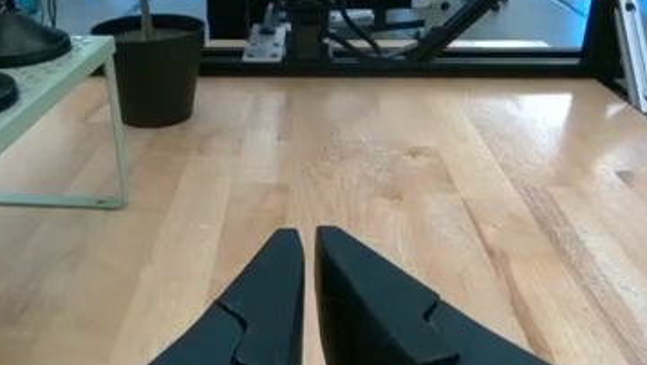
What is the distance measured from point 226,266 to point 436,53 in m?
0.498

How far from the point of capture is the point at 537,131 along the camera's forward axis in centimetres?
63.3

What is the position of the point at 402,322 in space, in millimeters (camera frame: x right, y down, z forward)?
(9, 16, 71)

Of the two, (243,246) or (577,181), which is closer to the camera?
(243,246)

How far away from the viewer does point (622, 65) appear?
29.92 inches

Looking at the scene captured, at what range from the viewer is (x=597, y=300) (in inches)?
15.67

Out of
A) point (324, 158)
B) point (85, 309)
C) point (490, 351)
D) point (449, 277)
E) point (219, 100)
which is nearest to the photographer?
point (490, 351)

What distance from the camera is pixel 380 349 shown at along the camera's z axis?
72 mm

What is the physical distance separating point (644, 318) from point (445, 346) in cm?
37.1

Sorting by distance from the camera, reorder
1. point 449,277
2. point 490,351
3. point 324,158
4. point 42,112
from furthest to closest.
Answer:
point 324,158
point 449,277
point 42,112
point 490,351

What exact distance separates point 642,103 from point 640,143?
0.374 ft

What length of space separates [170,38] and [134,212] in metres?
0.194

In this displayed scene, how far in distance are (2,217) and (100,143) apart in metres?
0.144

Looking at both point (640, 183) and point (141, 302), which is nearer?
point (141, 302)

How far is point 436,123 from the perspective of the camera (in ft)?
2.114

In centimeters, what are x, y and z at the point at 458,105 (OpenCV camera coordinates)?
(15.1, -8.9, 69.0)

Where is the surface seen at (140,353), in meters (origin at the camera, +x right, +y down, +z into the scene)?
(-0.106, 0.098, 0.330)

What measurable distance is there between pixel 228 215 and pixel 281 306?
1.301 ft

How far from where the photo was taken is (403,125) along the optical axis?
2.089ft

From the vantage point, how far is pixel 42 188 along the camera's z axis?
1.592 feet

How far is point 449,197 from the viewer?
50.6cm

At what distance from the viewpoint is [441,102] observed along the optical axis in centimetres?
70.1

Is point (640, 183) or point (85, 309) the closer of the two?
point (85, 309)
